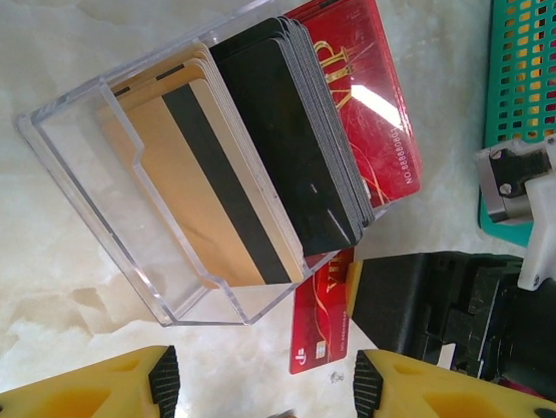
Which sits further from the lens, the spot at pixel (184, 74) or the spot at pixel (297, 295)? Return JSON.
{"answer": "spot at pixel (297, 295)"}
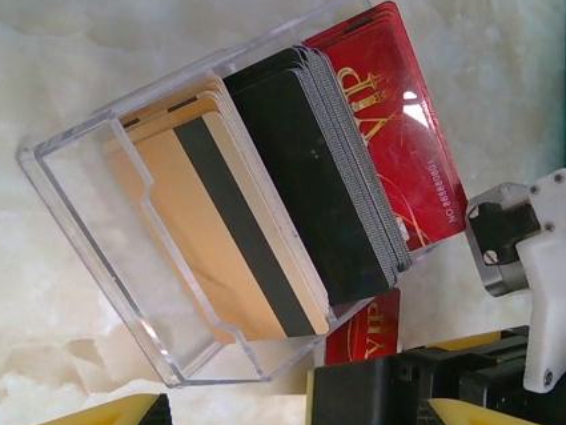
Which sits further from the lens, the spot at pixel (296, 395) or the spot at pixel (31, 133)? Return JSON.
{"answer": "spot at pixel (296, 395)"}
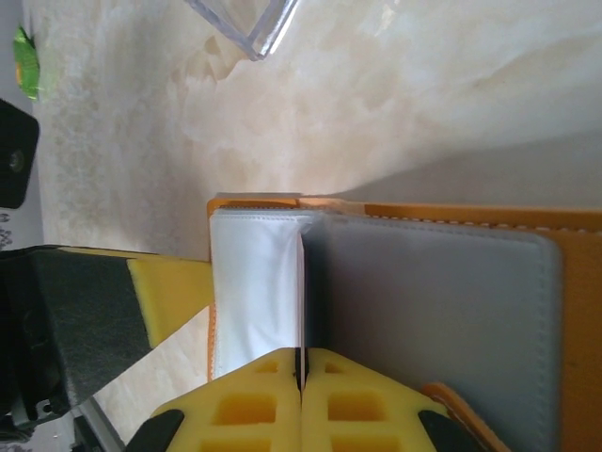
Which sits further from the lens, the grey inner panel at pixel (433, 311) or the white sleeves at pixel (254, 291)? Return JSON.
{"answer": "white sleeves"}
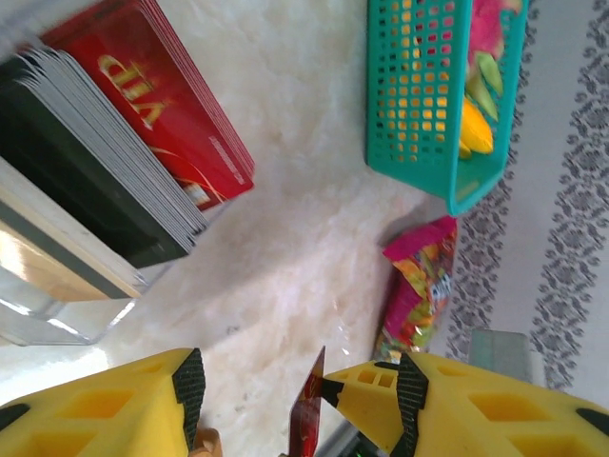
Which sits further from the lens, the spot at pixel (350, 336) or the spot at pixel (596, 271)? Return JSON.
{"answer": "spot at pixel (596, 271)"}
